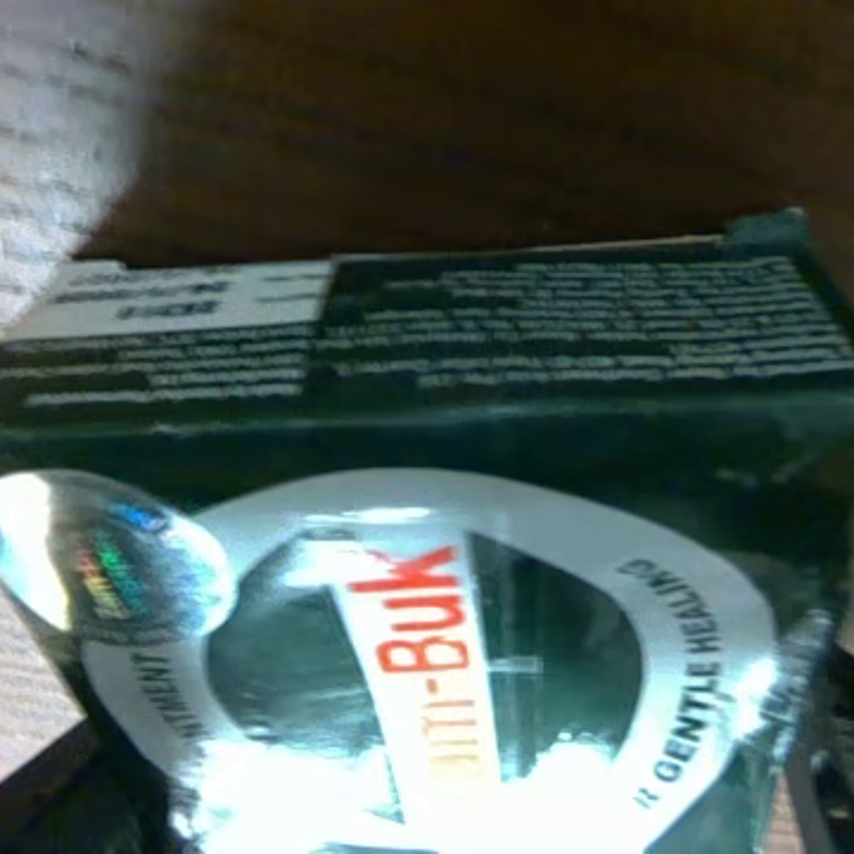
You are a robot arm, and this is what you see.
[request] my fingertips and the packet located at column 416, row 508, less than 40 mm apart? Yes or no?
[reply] no
